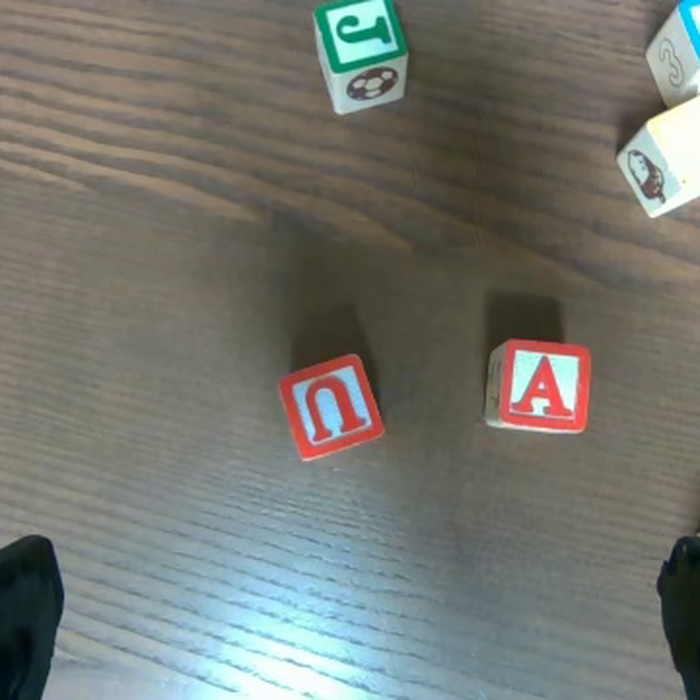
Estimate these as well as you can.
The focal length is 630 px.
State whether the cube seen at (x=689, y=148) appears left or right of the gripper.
right
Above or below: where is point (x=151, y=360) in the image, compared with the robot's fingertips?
above
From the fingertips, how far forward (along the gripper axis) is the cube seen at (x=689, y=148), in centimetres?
16.6 centimetres
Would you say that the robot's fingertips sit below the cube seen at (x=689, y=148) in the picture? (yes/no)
yes
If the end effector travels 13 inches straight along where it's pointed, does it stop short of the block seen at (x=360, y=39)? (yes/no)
no
